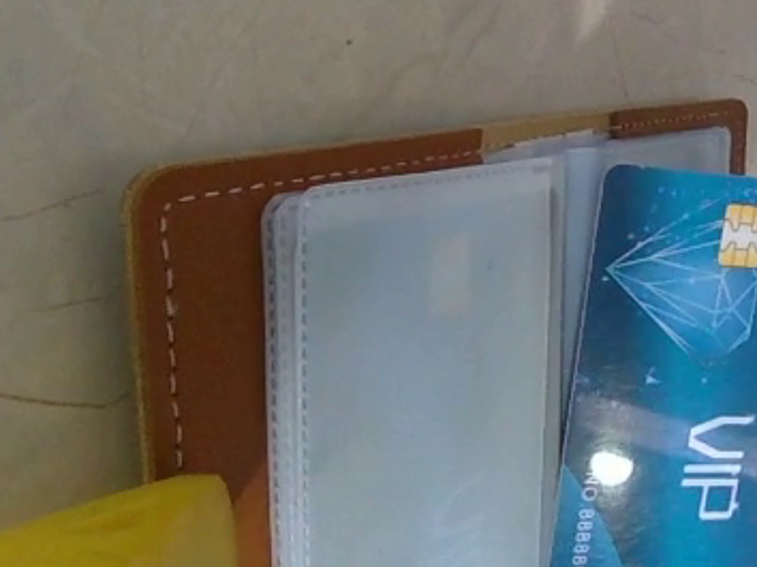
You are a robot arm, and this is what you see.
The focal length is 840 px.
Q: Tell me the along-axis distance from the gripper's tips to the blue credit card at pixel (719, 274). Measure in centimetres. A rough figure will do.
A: 6 cm
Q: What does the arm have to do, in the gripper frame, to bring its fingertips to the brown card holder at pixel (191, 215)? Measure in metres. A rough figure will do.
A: left: 0.03 m, up: 0.03 m and forward: 0.01 m
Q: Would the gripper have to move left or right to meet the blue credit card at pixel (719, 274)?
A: right
